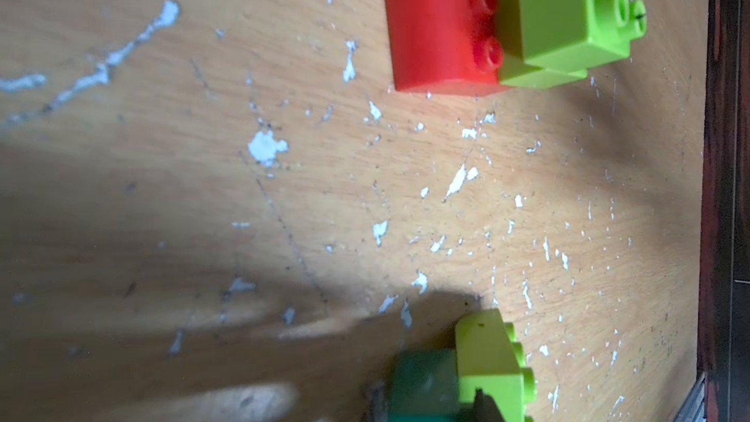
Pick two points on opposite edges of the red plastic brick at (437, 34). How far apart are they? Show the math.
True size ≈ 3.4 cm
Edge pixels: (390, 40), (494, 27)
Size in the image = √((494 − 390)² + (40 − 27)²) = 105 px
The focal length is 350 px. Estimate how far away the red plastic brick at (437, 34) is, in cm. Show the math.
Distance = focal length × true size / size in the image = 350 × 3.4 / 105 = 11.3 cm
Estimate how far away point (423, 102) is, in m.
0.125
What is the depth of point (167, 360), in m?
0.076
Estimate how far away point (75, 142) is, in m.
0.065
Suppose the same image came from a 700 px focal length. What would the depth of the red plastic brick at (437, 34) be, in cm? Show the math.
Distance = focal length × true size / size in the image = 700 × 3.4 / 105 = 22.7 cm
